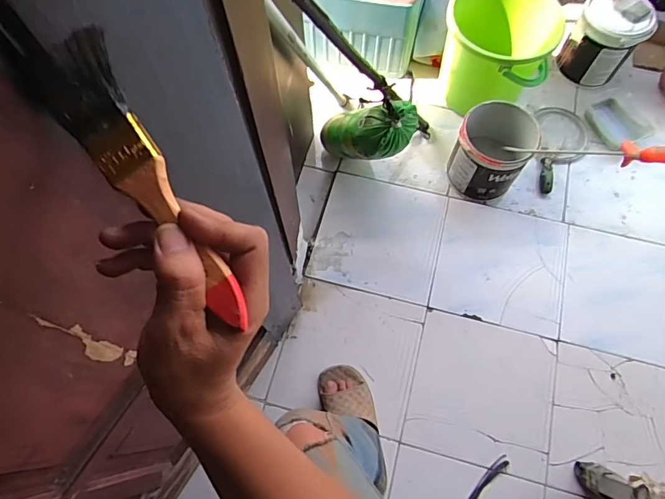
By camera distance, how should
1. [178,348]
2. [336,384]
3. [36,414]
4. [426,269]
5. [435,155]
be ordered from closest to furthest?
[178,348], [36,414], [336,384], [426,269], [435,155]

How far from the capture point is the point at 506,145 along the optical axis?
1.180 metres

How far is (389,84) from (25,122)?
2.556 ft

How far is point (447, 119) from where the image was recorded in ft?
4.242

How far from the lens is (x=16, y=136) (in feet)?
0.744

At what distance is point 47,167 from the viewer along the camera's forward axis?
0.249 metres

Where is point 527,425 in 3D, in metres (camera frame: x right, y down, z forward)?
(0.410, 0.370, 0.937)

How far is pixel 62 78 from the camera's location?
0.222 metres

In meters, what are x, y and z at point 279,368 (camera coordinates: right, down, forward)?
(-0.118, 0.264, 0.990)

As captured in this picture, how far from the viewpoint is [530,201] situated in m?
1.181

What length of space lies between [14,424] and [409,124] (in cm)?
79.4

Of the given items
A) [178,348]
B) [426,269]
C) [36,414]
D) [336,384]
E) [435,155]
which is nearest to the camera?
[178,348]

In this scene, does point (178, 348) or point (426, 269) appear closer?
point (178, 348)

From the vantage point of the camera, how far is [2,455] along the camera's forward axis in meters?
0.350

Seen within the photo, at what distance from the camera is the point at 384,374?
0.975 m

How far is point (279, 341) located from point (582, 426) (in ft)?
2.208

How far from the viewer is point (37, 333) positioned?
30.5 centimetres

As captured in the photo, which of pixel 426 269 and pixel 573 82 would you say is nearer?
pixel 426 269

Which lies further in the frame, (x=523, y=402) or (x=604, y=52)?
(x=604, y=52)

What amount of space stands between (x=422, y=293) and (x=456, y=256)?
123 millimetres

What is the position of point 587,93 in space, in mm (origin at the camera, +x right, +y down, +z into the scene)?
(760, -466, 1326)

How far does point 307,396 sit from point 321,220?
42.2 cm

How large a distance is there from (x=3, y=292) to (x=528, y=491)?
97.1 centimetres
